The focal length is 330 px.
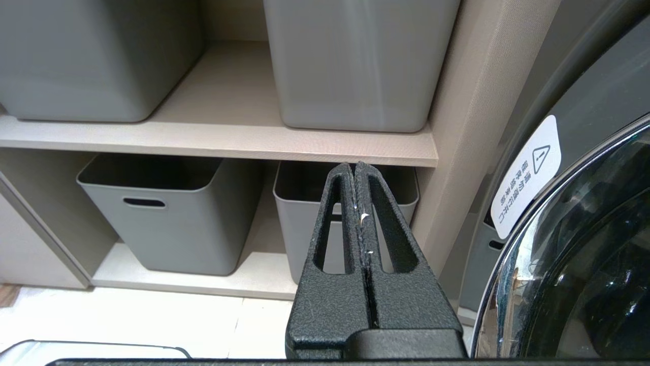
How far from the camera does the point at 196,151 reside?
503 millimetres

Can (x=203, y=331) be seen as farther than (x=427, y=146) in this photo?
Yes

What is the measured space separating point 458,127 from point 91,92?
1.741ft

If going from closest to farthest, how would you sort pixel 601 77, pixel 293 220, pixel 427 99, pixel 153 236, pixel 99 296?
pixel 601 77
pixel 427 99
pixel 293 220
pixel 153 236
pixel 99 296

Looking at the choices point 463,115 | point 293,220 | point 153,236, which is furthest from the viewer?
point 153,236

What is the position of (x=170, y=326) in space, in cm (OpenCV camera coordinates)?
(-35.2, 32.7, 74.0)

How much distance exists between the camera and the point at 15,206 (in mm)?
593

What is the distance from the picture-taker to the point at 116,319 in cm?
74.8

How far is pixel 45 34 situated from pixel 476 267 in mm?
598

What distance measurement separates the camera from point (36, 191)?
2.044 feet

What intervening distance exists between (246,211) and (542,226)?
694 millimetres

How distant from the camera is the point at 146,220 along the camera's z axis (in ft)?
2.130

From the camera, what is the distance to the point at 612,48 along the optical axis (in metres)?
0.185

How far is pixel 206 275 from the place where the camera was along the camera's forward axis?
788mm

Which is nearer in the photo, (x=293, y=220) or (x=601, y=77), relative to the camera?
(x=601, y=77)

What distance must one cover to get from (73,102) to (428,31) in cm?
53.6

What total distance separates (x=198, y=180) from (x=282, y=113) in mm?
479

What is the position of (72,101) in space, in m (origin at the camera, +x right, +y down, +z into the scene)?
(-0.394, -0.126, 0.505)

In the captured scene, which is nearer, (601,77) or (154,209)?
(601,77)

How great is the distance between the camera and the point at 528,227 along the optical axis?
0.216m

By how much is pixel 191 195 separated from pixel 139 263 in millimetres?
360

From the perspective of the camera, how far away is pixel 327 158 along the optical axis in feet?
1.615

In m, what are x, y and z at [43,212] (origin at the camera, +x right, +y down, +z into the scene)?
(-0.555, 0.058, 0.638)
